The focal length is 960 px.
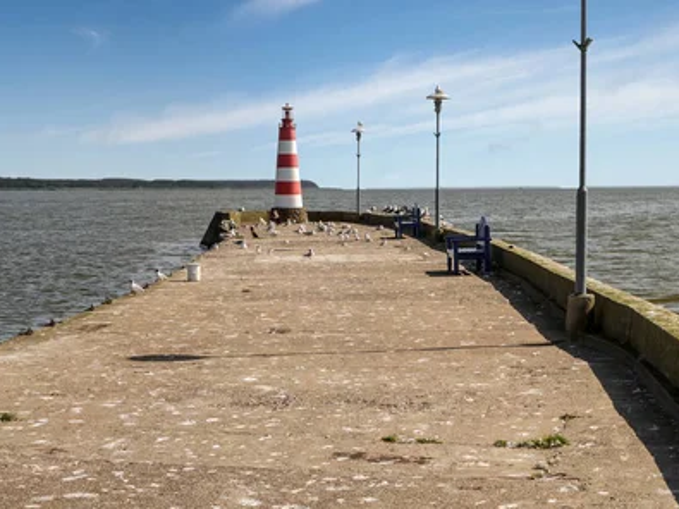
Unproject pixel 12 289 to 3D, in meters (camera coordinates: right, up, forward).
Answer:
(-10.99, -1.19, 32.12)

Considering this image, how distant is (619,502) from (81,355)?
8.22 metres

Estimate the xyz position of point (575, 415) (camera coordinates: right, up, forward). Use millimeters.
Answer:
(2307, -1575, 9488)

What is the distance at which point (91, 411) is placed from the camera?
32.0 ft

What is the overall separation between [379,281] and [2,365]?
11503mm

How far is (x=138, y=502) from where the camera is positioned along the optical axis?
6.90 m

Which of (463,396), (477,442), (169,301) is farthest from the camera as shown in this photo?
(169,301)

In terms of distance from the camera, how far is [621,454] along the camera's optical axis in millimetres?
8153

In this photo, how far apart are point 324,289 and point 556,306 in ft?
19.9

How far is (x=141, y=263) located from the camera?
42.0m

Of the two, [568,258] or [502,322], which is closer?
[502,322]

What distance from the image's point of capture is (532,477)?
753cm

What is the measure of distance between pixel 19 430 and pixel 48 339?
224 inches

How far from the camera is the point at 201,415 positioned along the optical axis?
31.4 feet

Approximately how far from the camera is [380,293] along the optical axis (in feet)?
65.7

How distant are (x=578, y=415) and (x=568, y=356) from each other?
3.06 m

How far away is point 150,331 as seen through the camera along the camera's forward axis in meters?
15.3

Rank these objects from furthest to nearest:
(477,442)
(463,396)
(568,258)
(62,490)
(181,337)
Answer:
(568,258), (181,337), (463,396), (477,442), (62,490)

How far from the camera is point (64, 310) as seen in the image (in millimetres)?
26495

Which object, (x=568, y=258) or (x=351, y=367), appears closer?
(x=351, y=367)

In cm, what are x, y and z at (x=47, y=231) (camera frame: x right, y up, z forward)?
(-2369, 188, 7745)

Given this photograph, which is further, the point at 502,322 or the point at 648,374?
the point at 502,322

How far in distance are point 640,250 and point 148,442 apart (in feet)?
151
